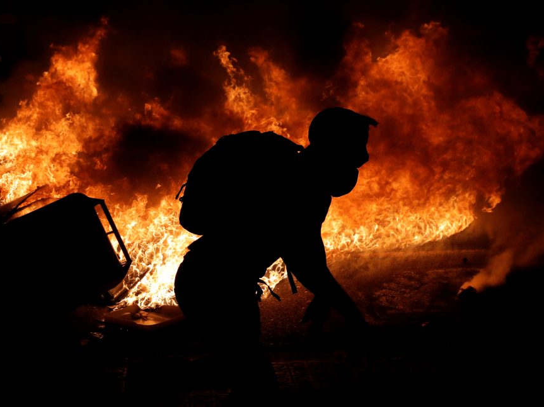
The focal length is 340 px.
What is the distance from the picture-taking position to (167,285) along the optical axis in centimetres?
577

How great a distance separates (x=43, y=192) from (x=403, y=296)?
7.14 m

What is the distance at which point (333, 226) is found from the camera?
22.7 ft

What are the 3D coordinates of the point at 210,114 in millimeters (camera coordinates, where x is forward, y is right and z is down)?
(8233, -1479, -2141)

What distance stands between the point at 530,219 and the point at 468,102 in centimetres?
289

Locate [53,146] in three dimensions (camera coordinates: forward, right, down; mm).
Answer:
(8164, -5218, -1353)

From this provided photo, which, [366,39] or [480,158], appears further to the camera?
[366,39]

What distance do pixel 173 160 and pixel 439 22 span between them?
278 inches

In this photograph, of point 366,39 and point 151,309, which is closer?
point 151,309

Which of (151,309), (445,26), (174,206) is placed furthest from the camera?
(445,26)

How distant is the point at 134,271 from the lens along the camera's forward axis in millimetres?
6076

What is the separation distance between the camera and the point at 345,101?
26.0 feet

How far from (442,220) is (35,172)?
8835mm

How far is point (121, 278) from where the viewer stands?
493 cm

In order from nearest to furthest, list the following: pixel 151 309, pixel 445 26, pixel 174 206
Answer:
pixel 151 309, pixel 174 206, pixel 445 26

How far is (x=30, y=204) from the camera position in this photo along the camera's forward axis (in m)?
4.73

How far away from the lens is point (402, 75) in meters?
7.54

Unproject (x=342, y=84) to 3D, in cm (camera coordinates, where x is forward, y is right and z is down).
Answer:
(799, 163, -275)

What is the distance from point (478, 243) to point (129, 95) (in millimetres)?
9912

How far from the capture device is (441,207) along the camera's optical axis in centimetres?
715

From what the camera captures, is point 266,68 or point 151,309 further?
point 266,68

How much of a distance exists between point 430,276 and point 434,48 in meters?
5.04

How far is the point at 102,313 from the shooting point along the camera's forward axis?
5.27 metres
